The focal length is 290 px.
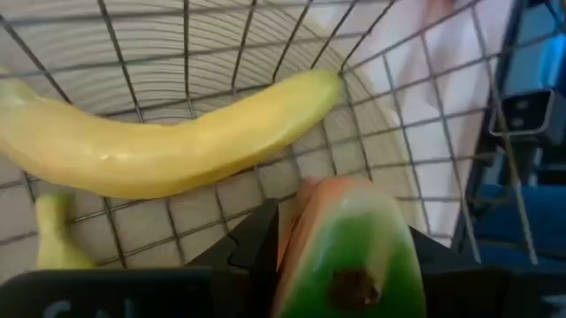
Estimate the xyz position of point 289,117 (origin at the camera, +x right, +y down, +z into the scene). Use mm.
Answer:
(2, -24, 152)

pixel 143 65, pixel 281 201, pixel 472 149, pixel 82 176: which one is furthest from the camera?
pixel 472 149

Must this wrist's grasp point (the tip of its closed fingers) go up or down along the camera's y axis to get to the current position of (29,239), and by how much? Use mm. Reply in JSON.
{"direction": "down", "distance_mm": 19}

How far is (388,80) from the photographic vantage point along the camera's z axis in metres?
0.22

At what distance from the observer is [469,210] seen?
25.5cm

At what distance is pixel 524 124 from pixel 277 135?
0.23 m

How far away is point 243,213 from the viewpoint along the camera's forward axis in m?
0.18

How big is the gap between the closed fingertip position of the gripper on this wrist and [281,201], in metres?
0.08

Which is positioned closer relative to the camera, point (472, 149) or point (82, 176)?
point (82, 176)

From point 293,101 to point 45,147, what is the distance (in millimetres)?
111

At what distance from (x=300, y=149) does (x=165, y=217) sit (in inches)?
3.64

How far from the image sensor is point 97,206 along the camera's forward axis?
0.15m

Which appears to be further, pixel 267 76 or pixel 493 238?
pixel 493 238

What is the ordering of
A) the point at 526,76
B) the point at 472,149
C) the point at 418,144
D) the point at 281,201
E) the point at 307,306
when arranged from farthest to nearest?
the point at 526,76 → the point at 472,149 → the point at 418,144 → the point at 281,201 → the point at 307,306

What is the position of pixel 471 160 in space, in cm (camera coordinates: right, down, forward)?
(16.8, -0.2, 25.6)

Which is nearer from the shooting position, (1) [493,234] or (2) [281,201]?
(2) [281,201]

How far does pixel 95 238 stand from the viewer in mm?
148

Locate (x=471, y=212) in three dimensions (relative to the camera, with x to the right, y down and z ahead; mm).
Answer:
(167, 45, 255)

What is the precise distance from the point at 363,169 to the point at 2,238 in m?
0.21

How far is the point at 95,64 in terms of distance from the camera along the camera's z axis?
151 millimetres

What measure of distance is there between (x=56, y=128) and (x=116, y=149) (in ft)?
0.08

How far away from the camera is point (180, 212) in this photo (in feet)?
0.54

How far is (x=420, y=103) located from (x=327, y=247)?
0.704 feet

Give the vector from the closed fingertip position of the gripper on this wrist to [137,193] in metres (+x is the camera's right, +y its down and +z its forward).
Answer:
(-0.078, -0.004, 0.021)

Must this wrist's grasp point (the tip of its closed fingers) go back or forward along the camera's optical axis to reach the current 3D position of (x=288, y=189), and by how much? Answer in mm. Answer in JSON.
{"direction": "forward", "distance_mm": 79}

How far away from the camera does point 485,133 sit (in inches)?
10.40

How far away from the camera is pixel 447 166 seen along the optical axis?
9.65 inches
